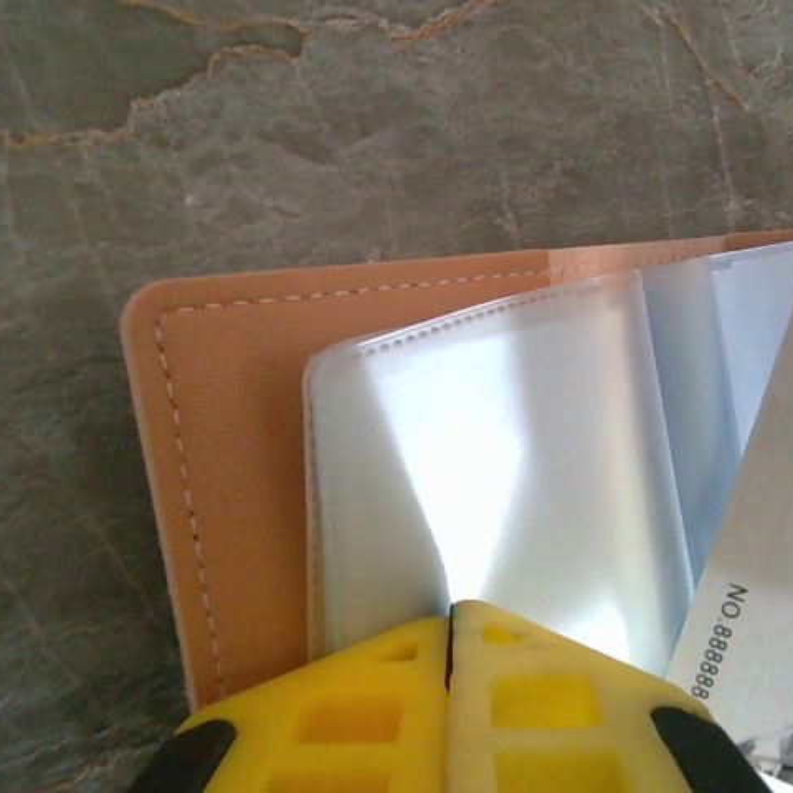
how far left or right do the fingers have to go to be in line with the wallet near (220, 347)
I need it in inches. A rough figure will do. 1 in left.
